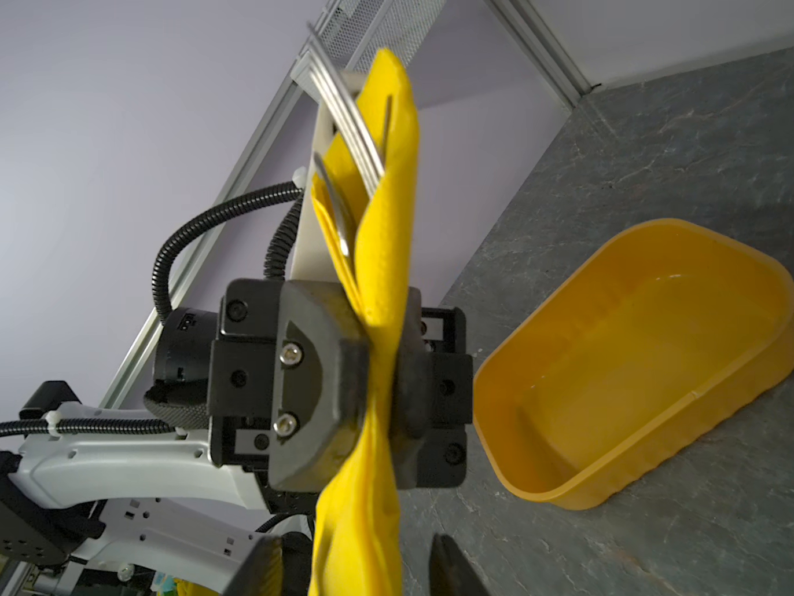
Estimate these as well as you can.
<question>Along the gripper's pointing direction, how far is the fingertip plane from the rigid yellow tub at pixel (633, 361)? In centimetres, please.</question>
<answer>About 25.2 centimetres.</answer>
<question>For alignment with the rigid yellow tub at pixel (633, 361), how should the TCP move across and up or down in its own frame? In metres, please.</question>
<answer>Shift 0.266 metres right and 0.098 metres down.</answer>
